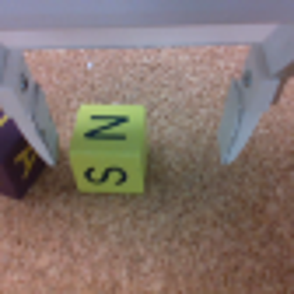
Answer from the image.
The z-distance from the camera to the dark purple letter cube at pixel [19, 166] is 18.4 cm.
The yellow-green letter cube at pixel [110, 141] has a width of 3.5 cm.
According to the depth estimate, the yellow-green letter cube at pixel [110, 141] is 17.7 cm from the camera.
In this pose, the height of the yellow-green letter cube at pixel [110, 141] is 3.4 cm.
